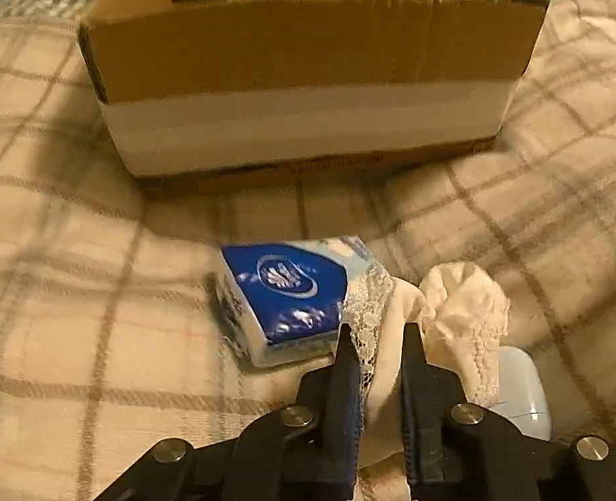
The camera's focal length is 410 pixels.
[INFO] deeper of point (105, 9) and the white lacy cloth at (458, 310): point (105, 9)
[INFO] the blue tissue pack at (285, 303) depth (from camera): 14.6 cm
[INFO] lens-to-point (542, 101) distance: 21.9 cm
[INFO] closer to camera (point (361, 366) vs the open cardboard box at (318, 56)): point (361, 366)
[INFO] estimated 3D distance, the blue tissue pack at (285, 303) to the open cardboard box at (318, 56): 9.9 cm
[INFO] true distance point (542, 101) to the white lacy cloth at (458, 310): 17.5 cm
